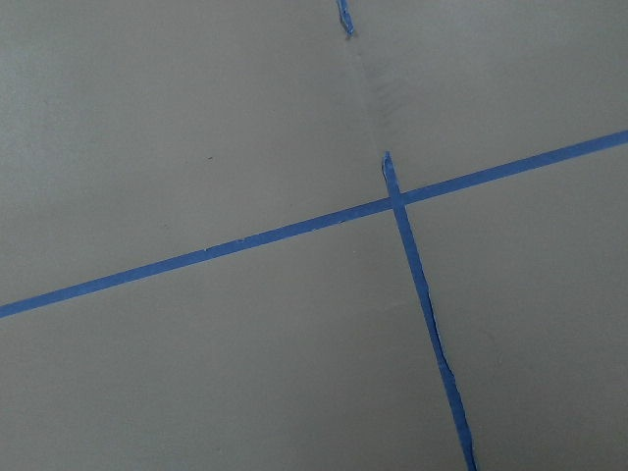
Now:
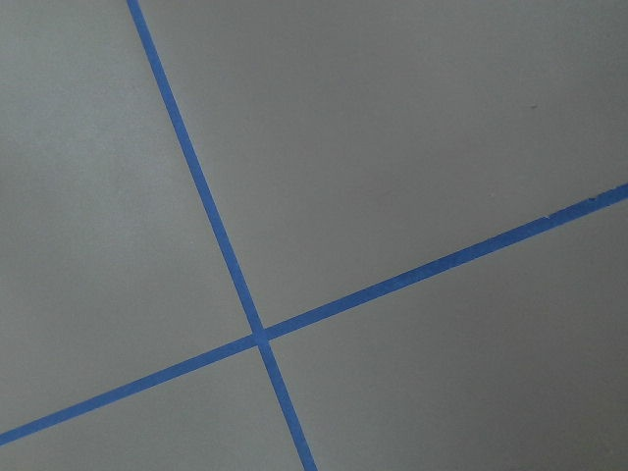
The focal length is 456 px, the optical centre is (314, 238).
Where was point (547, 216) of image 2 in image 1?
[205, 249]
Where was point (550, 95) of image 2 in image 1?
[223, 150]
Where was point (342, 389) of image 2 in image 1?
[23, 376]
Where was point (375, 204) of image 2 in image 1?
[75, 219]
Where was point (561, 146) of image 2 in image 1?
[224, 194]
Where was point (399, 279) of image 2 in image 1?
[84, 286]
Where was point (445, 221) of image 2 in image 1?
[128, 242]
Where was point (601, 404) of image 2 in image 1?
[221, 410]
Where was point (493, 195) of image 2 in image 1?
[167, 226]
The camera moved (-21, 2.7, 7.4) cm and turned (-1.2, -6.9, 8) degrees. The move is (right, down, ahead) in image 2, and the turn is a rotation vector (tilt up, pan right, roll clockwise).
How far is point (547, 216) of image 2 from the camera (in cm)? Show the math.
Match in image 1: (205, 249)
Lens distortion: small
With the camera's turn undone = (205, 249) rotated by (1.2, 6.9, -8) degrees = (263, 250)
Disparity in x = 263 - 547 = -284 px
Pixels from centre = 263 - 314 = -51 px
Depth = (focal length * move right - pixels from centre * move ahead) / disparity = (456 * (-21) - (-51) * 7.4) / (-284) = (-9576 - (-377.4)) / (-284) = -9198.6 / (-284) = 32.4 cm
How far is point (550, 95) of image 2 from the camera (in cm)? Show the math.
Match in image 1: (223, 150)
Lens distortion: small
With the camera's turn undone = (223, 150) rotated by (1.2, 6.9, -8) degrees = (267, 151)
Disparity in x = 267 - 550 = -283 px
Pixels from centre = 267 - 314 = -47 px
Depth = (focal length * move right - pixels from centre * move ahead) / disparity = (456 * (-21) - (-47) * 7.4) / (-283) = (-9576 - (-347.8)) / (-283) = -9228.2 / (-283) = 32.6 cm
